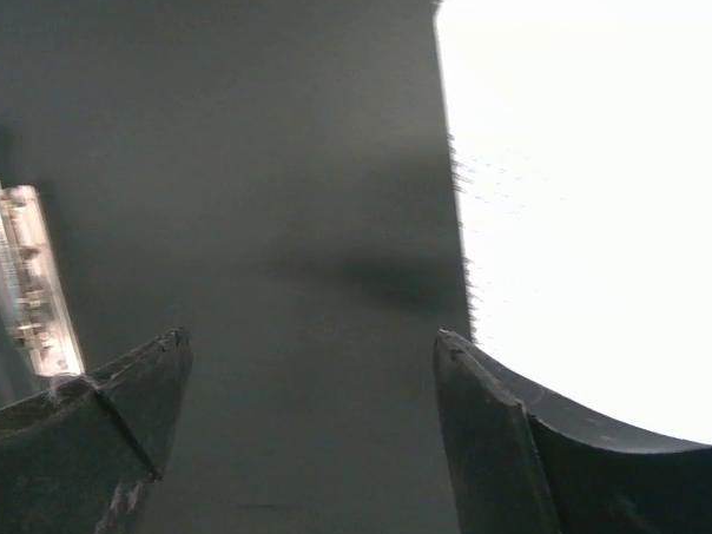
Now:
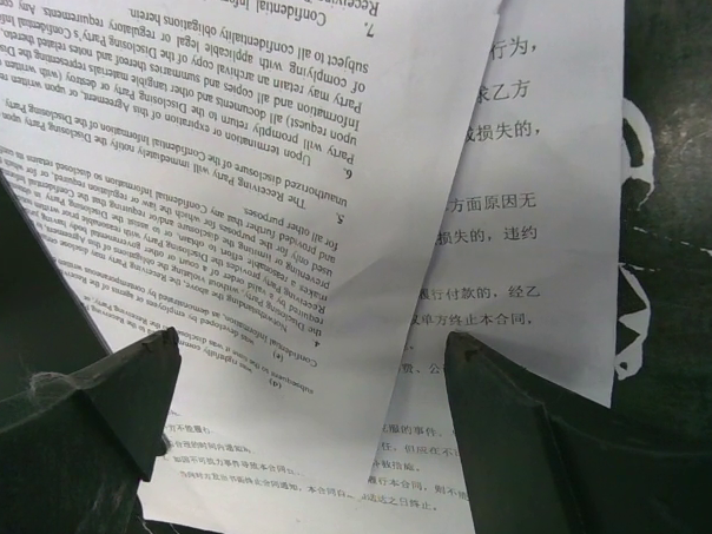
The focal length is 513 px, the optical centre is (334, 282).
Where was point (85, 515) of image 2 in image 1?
on the gripper
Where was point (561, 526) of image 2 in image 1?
on the gripper
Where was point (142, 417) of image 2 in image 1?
on the gripper
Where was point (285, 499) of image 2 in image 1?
out of view
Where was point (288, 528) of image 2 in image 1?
out of view
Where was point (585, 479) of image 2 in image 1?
on the gripper
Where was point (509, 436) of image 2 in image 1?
on the gripper
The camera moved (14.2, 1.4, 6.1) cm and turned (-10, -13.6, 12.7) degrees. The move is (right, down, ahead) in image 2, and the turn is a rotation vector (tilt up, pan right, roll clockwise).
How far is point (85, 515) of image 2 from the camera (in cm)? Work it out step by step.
In image 1: it moves with the camera, so can't triangulate
Depth ≈ 9.2 cm
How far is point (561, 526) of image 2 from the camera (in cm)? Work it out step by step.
In image 1: it moves with the camera, so can't triangulate
Depth ≈ 7.4 cm
